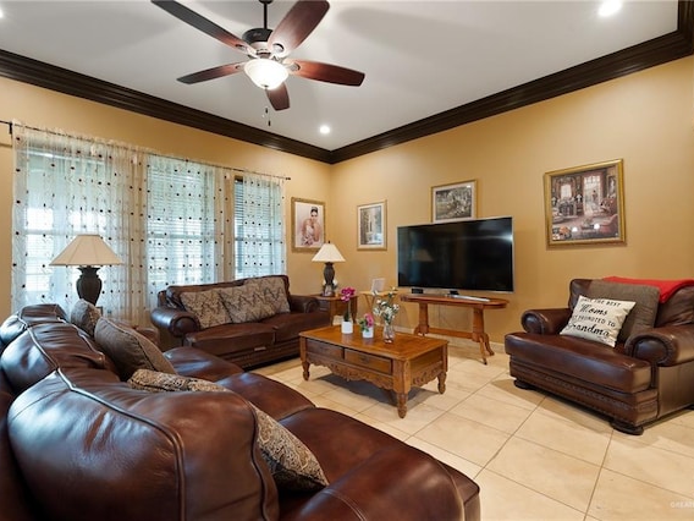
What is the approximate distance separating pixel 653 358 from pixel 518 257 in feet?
5.95

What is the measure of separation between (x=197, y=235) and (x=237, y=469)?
406 centimetres

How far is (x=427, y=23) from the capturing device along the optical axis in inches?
105

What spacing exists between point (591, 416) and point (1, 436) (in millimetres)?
3056

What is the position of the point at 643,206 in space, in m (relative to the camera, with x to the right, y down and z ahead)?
(2.70, -0.50, 3.08)

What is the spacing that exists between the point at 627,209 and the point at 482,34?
207cm

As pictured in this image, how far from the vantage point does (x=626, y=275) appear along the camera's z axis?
10.4 ft

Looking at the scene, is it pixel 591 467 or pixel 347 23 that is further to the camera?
pixel 347 23

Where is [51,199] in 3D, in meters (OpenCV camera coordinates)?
(-2.80, -0.57, 3.26)

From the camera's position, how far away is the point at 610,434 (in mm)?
2155

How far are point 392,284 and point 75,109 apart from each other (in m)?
4.20

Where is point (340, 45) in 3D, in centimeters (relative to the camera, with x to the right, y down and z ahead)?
(-6, -184, 292)

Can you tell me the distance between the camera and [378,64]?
320 cm

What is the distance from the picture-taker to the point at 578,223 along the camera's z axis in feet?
11.2

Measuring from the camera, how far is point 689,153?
286 cm

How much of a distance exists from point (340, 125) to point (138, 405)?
457 centimetres

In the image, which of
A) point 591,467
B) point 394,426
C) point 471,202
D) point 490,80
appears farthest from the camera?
point 471,202

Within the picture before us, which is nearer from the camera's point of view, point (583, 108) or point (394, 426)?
point (394, 426)

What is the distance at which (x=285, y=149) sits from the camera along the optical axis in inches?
203

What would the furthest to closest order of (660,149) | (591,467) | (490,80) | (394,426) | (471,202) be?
(471,202), (490,80), (660,149), (394,426), (591,467)

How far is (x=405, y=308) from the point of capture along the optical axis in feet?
16.2

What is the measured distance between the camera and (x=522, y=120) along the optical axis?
3797 mm

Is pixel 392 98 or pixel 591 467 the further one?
pixel 392 98
